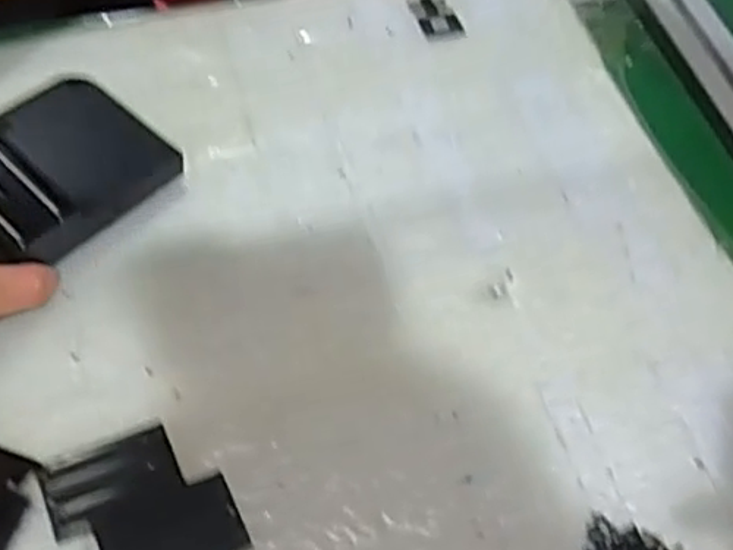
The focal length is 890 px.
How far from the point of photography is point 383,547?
0.36 metres

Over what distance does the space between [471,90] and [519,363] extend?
0.598 ft

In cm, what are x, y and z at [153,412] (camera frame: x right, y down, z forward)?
(-9.3, 6.1, 38.7)

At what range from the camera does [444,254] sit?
0.45 m

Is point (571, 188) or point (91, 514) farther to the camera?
point (571, 188)

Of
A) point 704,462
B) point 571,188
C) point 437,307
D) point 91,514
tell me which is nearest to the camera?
point 91,514

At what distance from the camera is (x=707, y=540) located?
0.37 metres

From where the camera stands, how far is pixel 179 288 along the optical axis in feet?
1.39

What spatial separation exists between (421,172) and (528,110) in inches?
3.21

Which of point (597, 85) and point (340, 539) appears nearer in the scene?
point (340, 539)

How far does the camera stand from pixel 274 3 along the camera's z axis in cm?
57.0

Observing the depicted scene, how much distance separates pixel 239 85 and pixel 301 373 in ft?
0.62

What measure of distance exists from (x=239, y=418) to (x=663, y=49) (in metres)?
0.36

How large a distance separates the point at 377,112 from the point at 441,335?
0.15 m

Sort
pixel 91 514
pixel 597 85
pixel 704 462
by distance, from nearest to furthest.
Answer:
pixel 91 514
pixel 704 462
pixel 597 85

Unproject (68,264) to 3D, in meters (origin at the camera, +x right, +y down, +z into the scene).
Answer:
(-0.143, -0.005, 0.427)

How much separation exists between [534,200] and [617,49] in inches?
5.90

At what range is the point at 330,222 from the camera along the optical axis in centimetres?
45.6

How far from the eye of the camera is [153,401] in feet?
1.28

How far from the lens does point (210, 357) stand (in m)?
0.41

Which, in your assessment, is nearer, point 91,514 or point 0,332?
point 91,514

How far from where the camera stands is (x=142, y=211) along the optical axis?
1.473 ft

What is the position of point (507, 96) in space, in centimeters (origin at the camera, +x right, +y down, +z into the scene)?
(8.1, -10.2, 52.3)
